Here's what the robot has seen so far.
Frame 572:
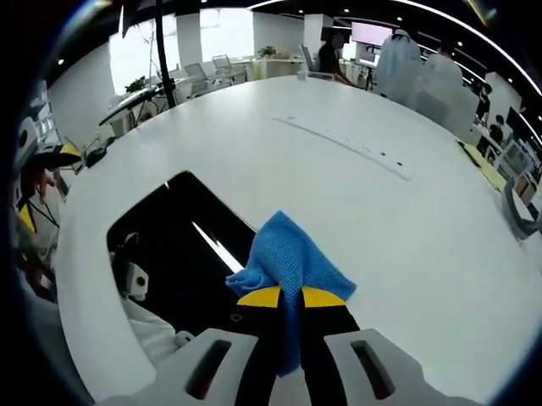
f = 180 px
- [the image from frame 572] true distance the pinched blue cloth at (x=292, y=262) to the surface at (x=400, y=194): 7.2 inches.
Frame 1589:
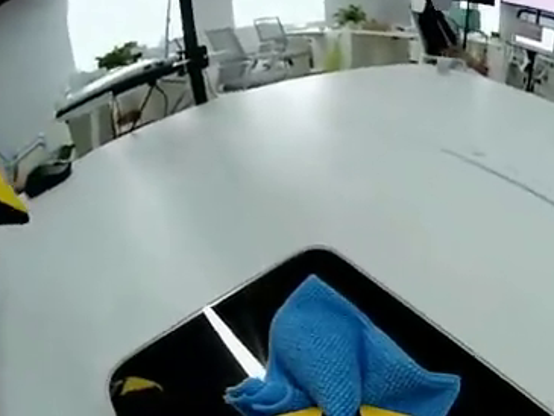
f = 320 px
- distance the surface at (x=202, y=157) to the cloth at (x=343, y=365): 12.5 inches.
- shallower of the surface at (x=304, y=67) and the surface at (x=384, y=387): The surface at (x=384, y=387).
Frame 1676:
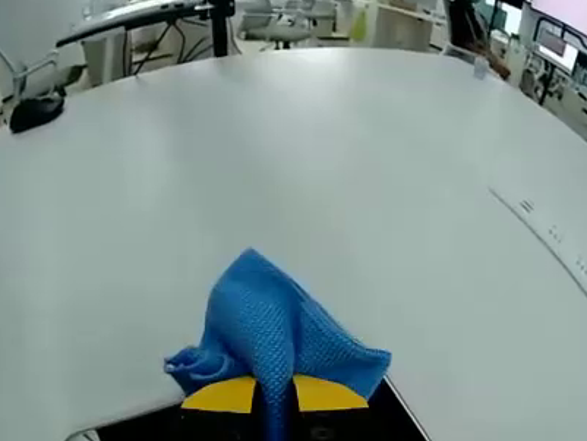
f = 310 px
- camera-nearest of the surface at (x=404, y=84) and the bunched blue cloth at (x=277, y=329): The bunched blue cloth at (x=277, y=329).
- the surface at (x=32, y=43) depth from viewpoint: 88.8 inches.
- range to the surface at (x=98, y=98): 14.3 inches.
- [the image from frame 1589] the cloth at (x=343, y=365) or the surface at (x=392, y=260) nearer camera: The cloth at (x=343, y=365).
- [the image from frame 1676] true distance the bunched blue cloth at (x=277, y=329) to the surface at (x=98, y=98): 17.0 inches.
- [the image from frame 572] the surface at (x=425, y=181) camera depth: 8.8 inches.
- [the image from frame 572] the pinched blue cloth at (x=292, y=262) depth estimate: 4.5 inches.
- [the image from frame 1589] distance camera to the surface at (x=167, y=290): 7.9 inches.
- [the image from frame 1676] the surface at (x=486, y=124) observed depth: 14.9 inches.
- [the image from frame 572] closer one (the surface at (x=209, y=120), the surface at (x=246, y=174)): The surface at (x=246, y=174).
